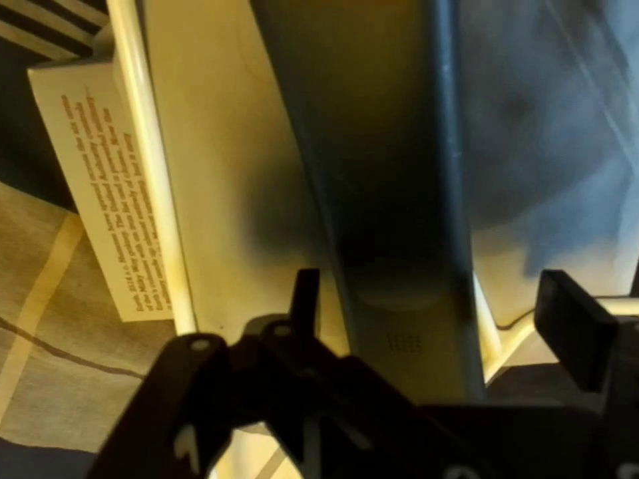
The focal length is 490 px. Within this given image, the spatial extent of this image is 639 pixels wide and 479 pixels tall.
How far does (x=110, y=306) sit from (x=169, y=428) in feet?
0.572

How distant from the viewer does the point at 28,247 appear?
0.757 feet

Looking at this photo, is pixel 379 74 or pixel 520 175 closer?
pixel 379 74

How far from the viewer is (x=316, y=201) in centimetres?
15.3

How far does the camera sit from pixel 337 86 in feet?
0.422

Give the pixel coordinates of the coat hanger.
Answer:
[152,167]

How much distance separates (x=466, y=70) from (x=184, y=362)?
0.112 m

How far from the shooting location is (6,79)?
0.197m

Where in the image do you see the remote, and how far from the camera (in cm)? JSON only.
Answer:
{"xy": [381, 167], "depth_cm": 13.9}

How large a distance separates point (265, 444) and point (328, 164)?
0.687 ft

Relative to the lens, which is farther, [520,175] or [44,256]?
[44,256]

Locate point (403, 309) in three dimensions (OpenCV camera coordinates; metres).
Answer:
(0.029, 0.024, 0.165)

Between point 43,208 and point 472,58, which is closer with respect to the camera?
point 472,58

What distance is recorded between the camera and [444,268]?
0.154m

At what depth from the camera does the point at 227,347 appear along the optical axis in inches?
4.62

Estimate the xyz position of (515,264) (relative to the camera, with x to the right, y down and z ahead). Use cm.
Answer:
(7.2, 0.9, 17.8)

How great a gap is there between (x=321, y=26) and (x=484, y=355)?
0.470ft

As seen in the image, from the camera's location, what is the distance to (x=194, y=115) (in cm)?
15.4

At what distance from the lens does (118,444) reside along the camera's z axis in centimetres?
8.5
